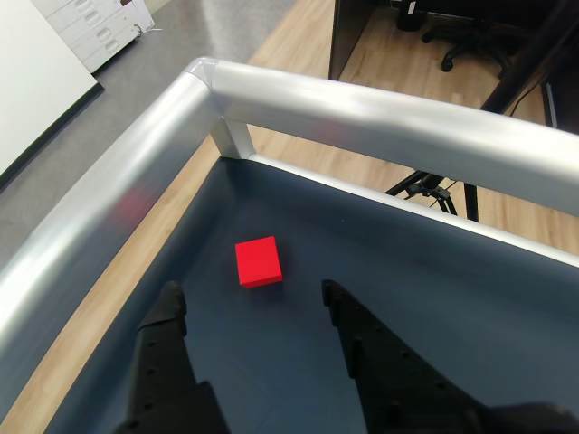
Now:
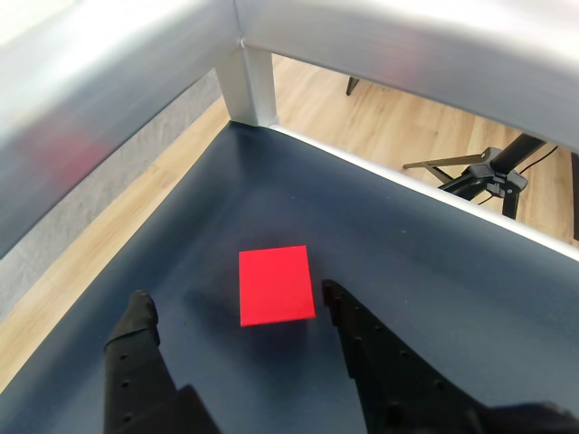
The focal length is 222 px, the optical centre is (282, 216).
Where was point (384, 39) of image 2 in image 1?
[299, 119]
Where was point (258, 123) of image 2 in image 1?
[240, 157]
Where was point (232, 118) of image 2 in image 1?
[221, 154]
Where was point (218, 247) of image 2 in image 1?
[222, 244]
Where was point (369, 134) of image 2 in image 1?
hidden
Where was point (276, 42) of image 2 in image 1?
[243, 117]
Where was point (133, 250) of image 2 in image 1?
[166, 252]
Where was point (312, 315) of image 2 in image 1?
[279, 272]
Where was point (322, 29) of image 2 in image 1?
[266, 113]
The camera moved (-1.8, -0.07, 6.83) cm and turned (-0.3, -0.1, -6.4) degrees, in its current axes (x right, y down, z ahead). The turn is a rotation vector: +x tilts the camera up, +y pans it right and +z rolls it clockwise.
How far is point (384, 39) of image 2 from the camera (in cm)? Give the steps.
Same point in image 1: (299, 119)
Lens distortion: small
Corrected for the turn = (299, 119) rotated by (0.3, 0.1, 6.4) degrees = (310, 120)
Parallax in y = 120 - 39 = 81 px
Pixels from centre = 120 - 216 = -96 px
Depth = (focal length × move down - pixels from centre × move ahead) / parallax = (222 × (-0.07) - (-96) × 6.83) / 81 = (-15.54 - (-655.68)) / 81 = 640.14 / 81 = 7.9 cm
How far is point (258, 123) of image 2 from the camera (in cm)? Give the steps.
Same point in image 1: (240, 157)
Lens distortion: small
Corrected for the turn = (240, 157) rotated by (0.3, 0.1, 6.4) degrees = (247, 151)
Parallax in y = 151 - 123 = 28 px
Pixels from centre = 151 - 216 = -65 px
Depth = (focal length × move down - pixels from centre × move ahead) / parallax = (222 × (-0.07) - (-65) × 6.83) / 28 = (-15.54 - (-443.95)) / 28 = 428.41 / 28 = 15.3 cm
